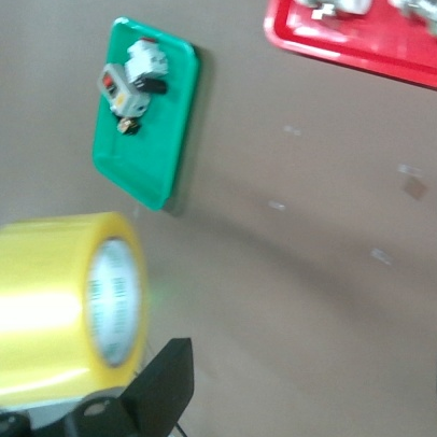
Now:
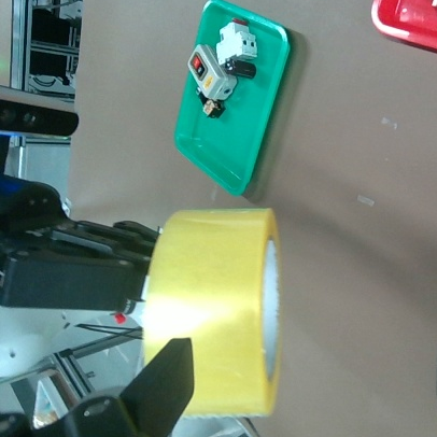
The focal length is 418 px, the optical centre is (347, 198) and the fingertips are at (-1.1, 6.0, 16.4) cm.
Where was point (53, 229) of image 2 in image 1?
out of view
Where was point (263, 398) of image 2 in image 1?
[93, 378]
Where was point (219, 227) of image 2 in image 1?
[49, 229]
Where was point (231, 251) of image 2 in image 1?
[54, 249]
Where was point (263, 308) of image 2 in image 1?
[89, 298]
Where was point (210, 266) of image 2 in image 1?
[32, 264]
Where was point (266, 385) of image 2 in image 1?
[101, 368]
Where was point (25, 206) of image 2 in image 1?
out of view
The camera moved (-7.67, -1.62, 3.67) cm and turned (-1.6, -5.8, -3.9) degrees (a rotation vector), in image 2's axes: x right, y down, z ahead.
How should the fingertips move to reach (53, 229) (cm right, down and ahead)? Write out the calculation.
Match in image 1: out of view, so can't triangulate
Estimated depth ≈ 27.5 cm
Right of the camera ≈ -19.6 cm
Down from the camera ≈ 2.1 cm
From the fingertips = (right, down, depth) − fingertips = (-19.6, 2.1, 27.5) − (-1.1, 6.0, 16.4) = (-18.5, -3.9, 11.1) cm
Between the fingers? no
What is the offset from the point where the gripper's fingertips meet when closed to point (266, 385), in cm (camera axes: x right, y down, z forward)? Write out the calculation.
Match in image 1: (101, 368)
Lens distortion: small
Without the rotation = (101, 368) rotated by (1.6, 5.8, 3.9) degrees = (147, 331)
Shift in x = 147 − 266 = -119 px
Pixels from centre = 147 − 347 = -200 px
Depth = (focal length × move right − pixels from centre × move ahead) ÷ shift = (418 × (-7.67) − (-200) × 3.67) ÷ (-119) = (-3206.06 − (-734)) ÷ (-119) = -2472.06 ÷ (-119) = 20.8 cm
Right of the camera = (x − centre x) × depth ÷ focal length = (266 − 347) × 20.8 ÷ 418 = -4.0 cm
Down from the camera = (y − centre y) × depth ÷ focal length = (385 − 198) × 20.8 ÷ 418 = 9.3 cm
From the fingertips = (right, down, depth) − fingertips = (-4.0, 9.3, 20.8) − (-1.1, 6.0, 16.4) = (-2.9, 3.3, 4.4) cm
Between the fingers? no
